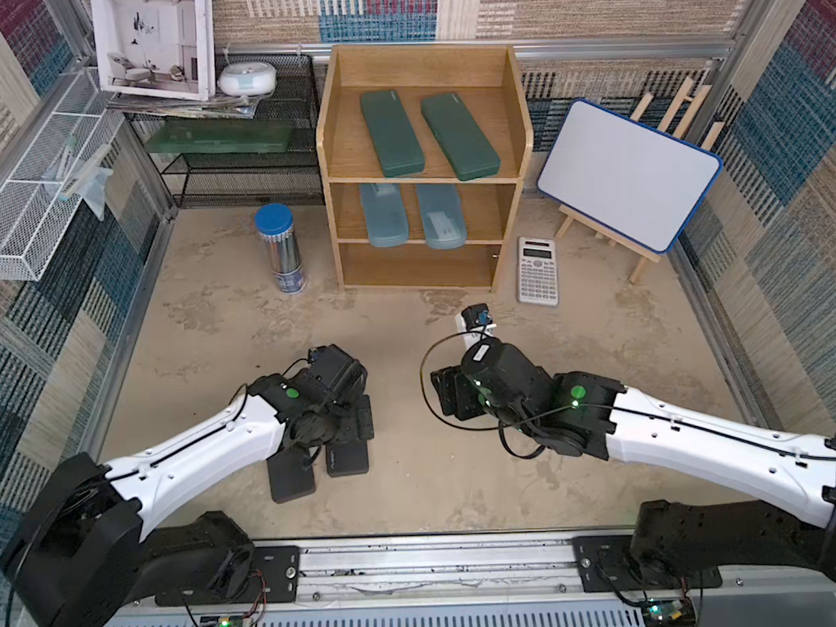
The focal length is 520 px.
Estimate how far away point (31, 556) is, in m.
0.428
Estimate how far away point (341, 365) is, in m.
0.669
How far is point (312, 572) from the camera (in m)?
0.769
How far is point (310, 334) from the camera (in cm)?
101.2
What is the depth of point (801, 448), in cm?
44.7
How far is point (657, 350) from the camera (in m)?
0.980
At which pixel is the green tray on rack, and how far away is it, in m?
(174, 134), 1.012 m
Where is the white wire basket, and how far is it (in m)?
(14, 235), 0.718 m
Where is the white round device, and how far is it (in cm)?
(244, 78), 89.0 cm
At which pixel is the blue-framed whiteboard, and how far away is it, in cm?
(650, 184), 94.4 cm
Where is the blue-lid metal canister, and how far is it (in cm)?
(274, 223), 92.0 cm
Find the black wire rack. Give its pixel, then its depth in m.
(190, 178), 1.186 m
